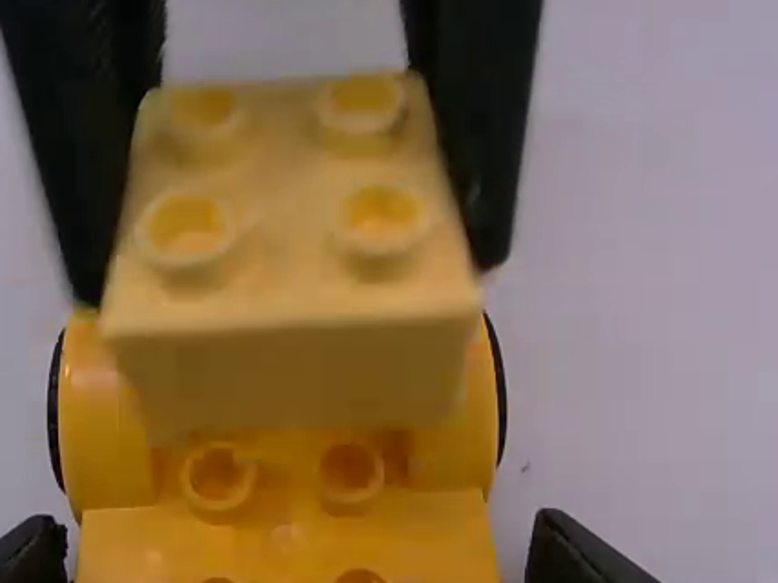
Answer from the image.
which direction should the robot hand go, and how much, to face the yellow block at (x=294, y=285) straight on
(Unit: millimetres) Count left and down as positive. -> 1, -45
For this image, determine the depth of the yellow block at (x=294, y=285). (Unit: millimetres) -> 65
